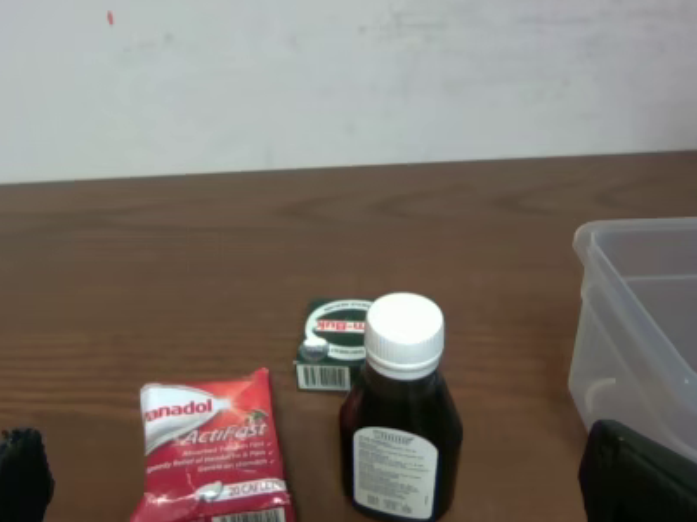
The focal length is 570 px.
To push the white cap at (403, 316) toward the red Panadol pack at (214, 510), which side of the white cap at (403, 316) does my hand go on, right or left, from the camera's view? Answer: right
Suppose the image is cut in two down the middle and only the left piece is saved. Is the red Panadol pack at (214, 510) in the saved piece? Answer: yes
In pixel coordinates with the origin at the top-left and y increasing downward, which has the larger y value: the red Panadol pack at (214, 510) or the white cap at (403, 316)? Answer: the red Panadol pack
